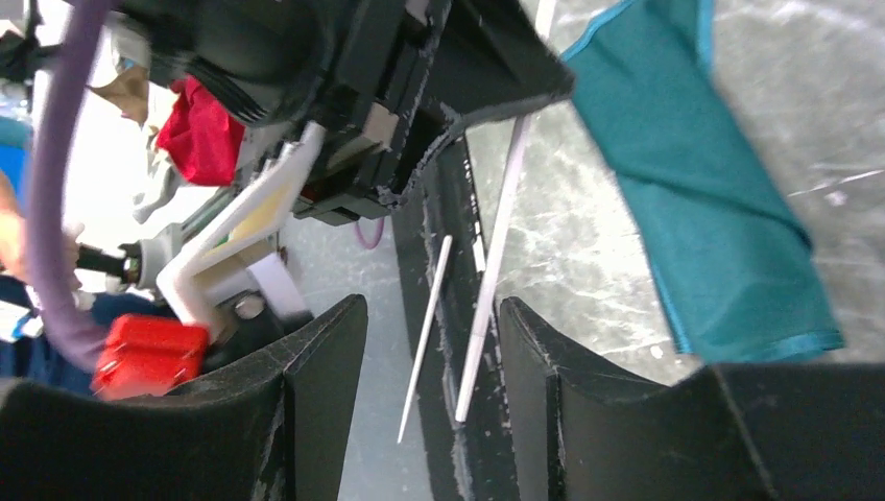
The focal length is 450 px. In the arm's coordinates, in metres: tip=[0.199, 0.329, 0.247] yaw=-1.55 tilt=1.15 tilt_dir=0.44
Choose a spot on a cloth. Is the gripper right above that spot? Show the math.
Cloth: pixel (726, 239)
Where the gripper would land: (660, 301)
Gap right in the image ≈ 0.046 m
Gap up in the image ≈ 0.037 m
Image right, in the arm's axes = (cos(yaw), sin(yaw)) = (cos(-1.55), sin(-1.55)) = (0.021, -1.000)
Image up, in the arm's axes = (-sin(yaw), cos(yaw)) = (1.000, 0.021)
Move = gap right * image right + gap up * image up = 0.046 * (0.021, -1.000) + 0.037 * (1.000, 0.021) = (0.038, -0.045) m
Goal = tip + move = (0.199, 0.329) + (0.038, -0.045) = (0.237, 0.284) m
Length of the move = sqrt(0.038^2 + (-0.045)^2) = 0.059 m
Lined up (within 0.02 m)? 0.059 >= 0.02, so no
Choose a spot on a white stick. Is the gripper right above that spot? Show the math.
White stick: pixel (447, 240)
Where the gripper would land: (660, 301)
Gap right in the image ≈ -0.197 m
Gap up in the image ≈ 0.059 m
Image right, in the arm's axes = (cos(yaw), sin(yaw)) = (cos(-1.55), sin(-1.55)) = (0.021, -1.000)
Image up, in the arm's axes = (-sin(yaw), cos(yaw)) = (1.000, 0.021)
Move = gap right * image right + gap up * image up = -0.197 * (0.021, -1.000) + 0.059 * (1.000, 0.021) = (0.055, 0.198) m
Goal = tip + move = (0.199, 0.329) + (0.055, 0.198) = (0.254, 0.527) m
Length of the move = sqrt(0.055^2 + 0.198^2) = 0.205 m
Lined up (within 0.02 m)? 0.205 >= 0.02, so no
